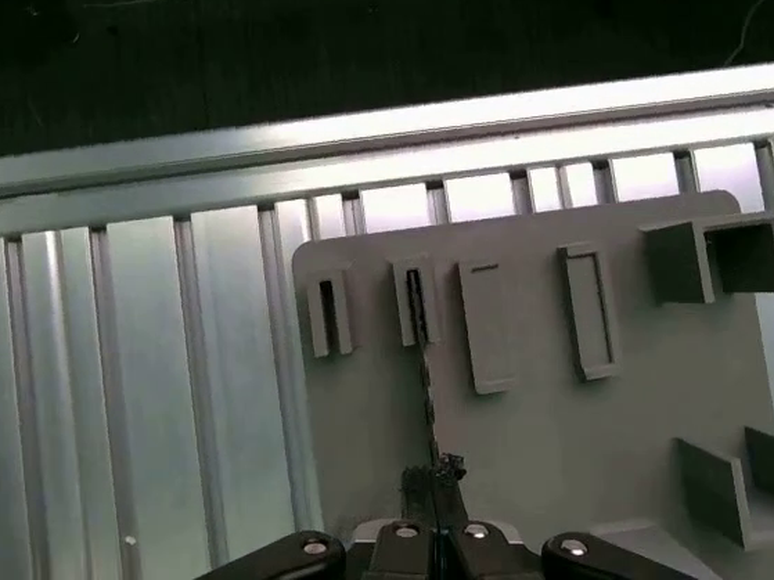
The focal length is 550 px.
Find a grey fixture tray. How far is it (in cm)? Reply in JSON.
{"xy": [571, 378], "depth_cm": 24.5}
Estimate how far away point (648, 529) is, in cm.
23.6
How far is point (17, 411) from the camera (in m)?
0.246
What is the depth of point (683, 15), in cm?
110.5
